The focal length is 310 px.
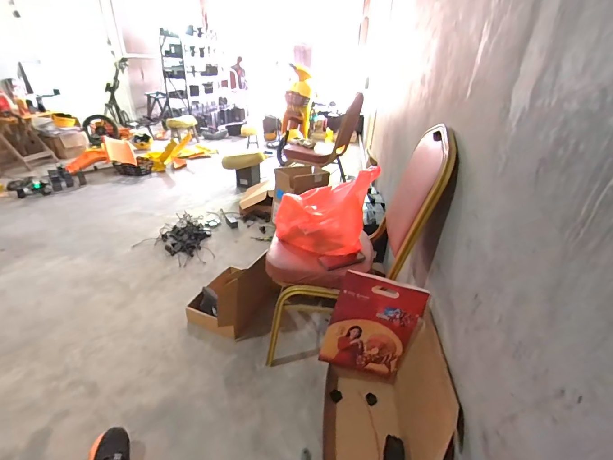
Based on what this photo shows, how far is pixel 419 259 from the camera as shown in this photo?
1.135 meters

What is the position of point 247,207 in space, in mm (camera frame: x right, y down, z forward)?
(-471, -179, 2499)

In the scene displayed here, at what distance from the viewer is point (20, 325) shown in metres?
1.383

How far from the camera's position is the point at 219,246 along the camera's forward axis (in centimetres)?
211.2

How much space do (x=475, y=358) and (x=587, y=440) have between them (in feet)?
0.940

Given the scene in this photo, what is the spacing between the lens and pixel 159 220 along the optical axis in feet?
8.122

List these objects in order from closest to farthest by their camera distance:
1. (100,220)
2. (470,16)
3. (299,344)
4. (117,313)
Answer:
(470,16) < (299,344) < (117,313) < (100,220)

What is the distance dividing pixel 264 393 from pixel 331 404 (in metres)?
0.242

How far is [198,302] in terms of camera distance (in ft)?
4.704

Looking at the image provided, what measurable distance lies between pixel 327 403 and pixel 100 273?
1444mm

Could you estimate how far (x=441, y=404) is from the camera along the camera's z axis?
2.593 feet

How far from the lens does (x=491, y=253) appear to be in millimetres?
637

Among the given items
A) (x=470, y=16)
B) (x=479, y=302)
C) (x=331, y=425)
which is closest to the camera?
(x=479, y=302)

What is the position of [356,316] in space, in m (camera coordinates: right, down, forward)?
(0.173, 0.298, 1.074)

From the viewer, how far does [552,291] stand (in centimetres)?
45.5

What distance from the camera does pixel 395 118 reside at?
2.363 m

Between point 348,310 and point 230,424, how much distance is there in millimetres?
543

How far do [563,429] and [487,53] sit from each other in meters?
0.809

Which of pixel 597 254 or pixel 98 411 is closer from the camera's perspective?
pixel 597 254

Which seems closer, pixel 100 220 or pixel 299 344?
pixel 299 344

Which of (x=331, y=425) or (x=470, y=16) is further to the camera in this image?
(x=331, y=425)

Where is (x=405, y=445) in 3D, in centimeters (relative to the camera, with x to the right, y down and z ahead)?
(30.0, 65.4, 94.7)

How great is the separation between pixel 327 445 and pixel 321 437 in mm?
32
